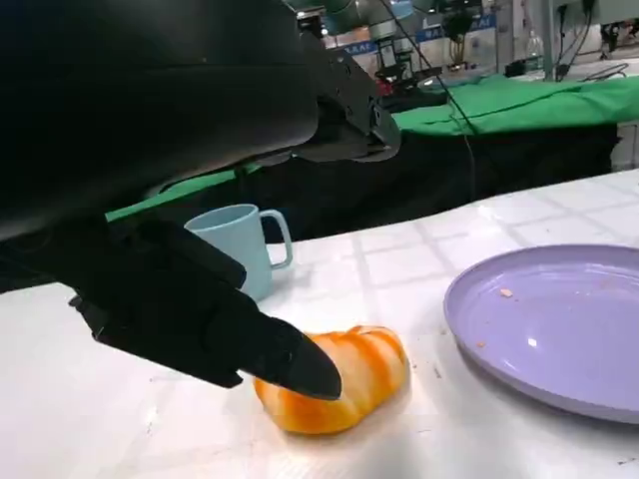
The camera is separated from the spot at (x=582, y=406) by 20 centimetres.
The camera is separated from the spot at (x=577, y=158) by 74 centimetres.
The camera is separated from the plate near (x=554, y=330) by 29 centimetres.
The camera is separated from the mug near (x=238, y=244) by 40 centimetres.
The camera is separated from the spot at (x=586, y=288) by 33 centimetres.
The camera is separated from the spot at (x=380, y=32) by 105 centimetres.
The range from the camera to the spot at (x=605, y=124) is 71 centimetres.
The distance between the lens and the spot at (x=574, y=29) is 119 centimetres.
